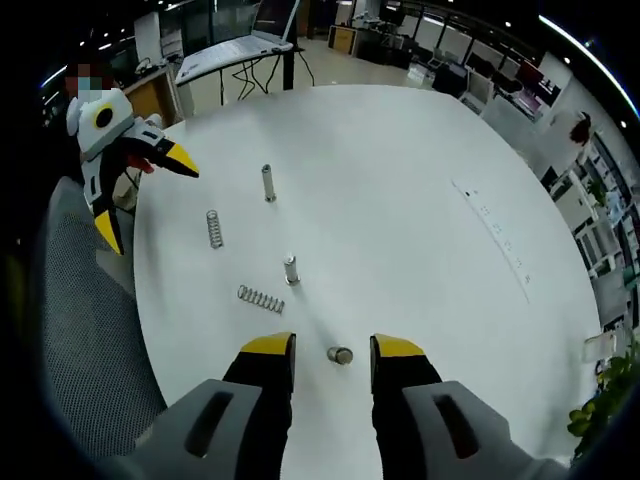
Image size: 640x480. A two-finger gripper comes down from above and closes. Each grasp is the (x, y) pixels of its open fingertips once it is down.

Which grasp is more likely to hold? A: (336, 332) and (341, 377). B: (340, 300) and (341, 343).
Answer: A

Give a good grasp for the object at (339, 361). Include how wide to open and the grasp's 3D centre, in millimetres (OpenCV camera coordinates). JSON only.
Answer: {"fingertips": [[333, 372], [344, 337]], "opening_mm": 37, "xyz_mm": [10, 105, 182]}

